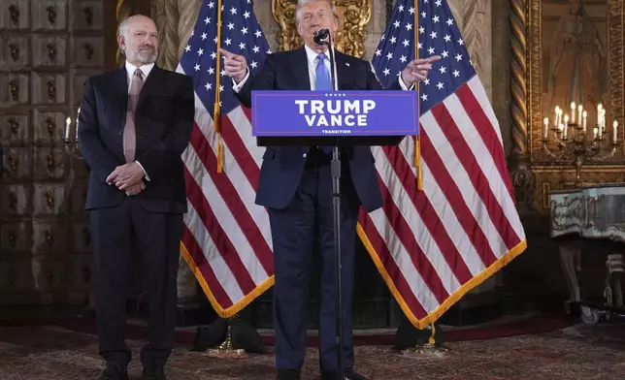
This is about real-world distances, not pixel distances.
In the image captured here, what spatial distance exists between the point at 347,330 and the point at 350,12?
3073 mm

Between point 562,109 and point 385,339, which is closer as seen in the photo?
point 385,339

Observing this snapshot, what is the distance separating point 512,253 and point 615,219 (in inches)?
31.3

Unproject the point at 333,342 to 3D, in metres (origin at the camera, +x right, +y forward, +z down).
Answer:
(0.10, 3.97, 0.74)

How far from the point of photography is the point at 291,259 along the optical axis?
3.98 metres

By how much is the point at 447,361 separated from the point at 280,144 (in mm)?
2106

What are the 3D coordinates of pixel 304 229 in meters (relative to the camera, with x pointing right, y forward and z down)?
(-0.04, 3.98, 0.19)

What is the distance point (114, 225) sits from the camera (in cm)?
410

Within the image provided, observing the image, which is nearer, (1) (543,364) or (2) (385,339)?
(1) (543,364)

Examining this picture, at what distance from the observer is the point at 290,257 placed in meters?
3.98

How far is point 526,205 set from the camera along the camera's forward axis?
718 centimetres

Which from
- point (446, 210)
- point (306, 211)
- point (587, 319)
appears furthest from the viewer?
point (587, 319)

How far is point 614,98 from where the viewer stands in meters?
7.27

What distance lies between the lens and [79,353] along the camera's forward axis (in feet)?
16.6

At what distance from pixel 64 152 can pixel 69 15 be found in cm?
124

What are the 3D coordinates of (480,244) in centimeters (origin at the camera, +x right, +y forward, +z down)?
(105, 510, 34)

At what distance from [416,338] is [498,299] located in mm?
2067

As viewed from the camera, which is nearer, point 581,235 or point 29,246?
point 581,235

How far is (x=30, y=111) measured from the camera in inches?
287

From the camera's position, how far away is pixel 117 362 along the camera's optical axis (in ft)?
13.4

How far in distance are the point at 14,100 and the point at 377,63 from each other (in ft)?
12.3

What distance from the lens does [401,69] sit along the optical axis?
5.07 m

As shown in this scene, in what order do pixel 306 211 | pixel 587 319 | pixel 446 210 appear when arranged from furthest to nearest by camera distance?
pixel 587 319
pixel 446 210
pixel 306 211
